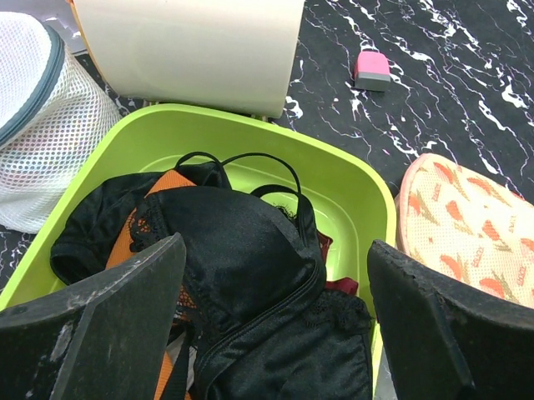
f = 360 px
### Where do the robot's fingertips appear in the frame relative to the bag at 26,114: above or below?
Below.

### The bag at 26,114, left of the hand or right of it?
Left.

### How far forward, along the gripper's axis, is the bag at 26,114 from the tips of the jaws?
Approximately 5.3 in.

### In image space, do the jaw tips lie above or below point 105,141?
Below.

